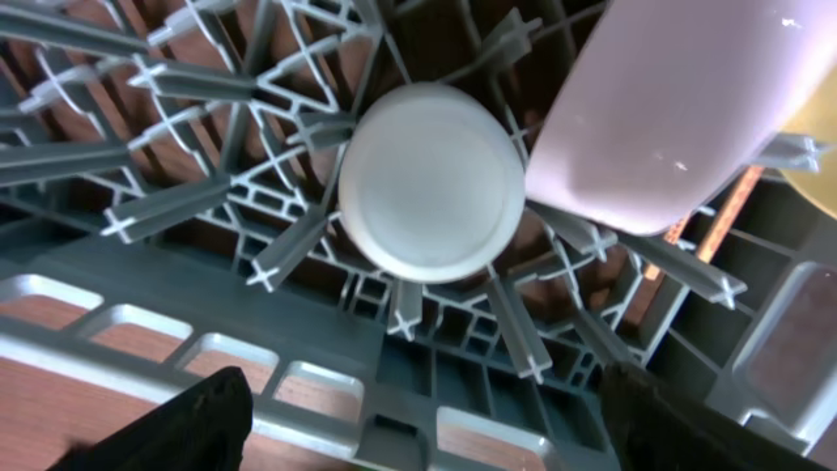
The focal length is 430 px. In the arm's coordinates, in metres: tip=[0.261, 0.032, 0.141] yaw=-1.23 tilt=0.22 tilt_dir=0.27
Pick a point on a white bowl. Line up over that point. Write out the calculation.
White bowl: pixel (432, 170)
Where the gripper would land: (415, 231)
Gap right in the picture: about 0.004 m
Gap up in the picture: about 0.044 m
Picture right, in the arm's axes = (cos(yaw), sin(yaw)) = (cos(-1.23), sin(-1.23)) = (0.334, -0.942)
Picture up, in the arm's axes = (-sin(yaw), cos(yaw)) = (0.942, 0.334)
Move = gap right * picture right + gap up * picture up = 0.004 * (0.334, -0.942) + 0.044 * (0.942, 0.334) = (0.043, 0.011) m
Target = tip + move = (0.261, 0.032) + (0.043, 0.011) = (0.304, 0.043) m
Distance to move = sqrt(0.043^2 + 0.011^2) = 0.044 m
Already lined up (within 0.02 m)? 0.044 >= 0.02, so no
